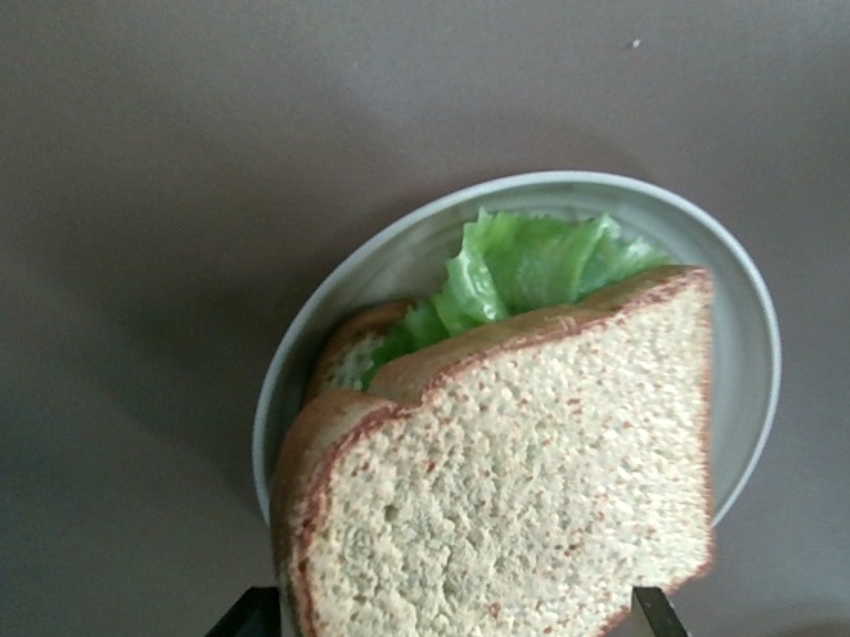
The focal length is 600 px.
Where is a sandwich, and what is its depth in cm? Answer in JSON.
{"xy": [507, 507], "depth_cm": 15.4}
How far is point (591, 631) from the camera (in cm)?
18.0
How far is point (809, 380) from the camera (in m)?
0.277
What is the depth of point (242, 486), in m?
0.223
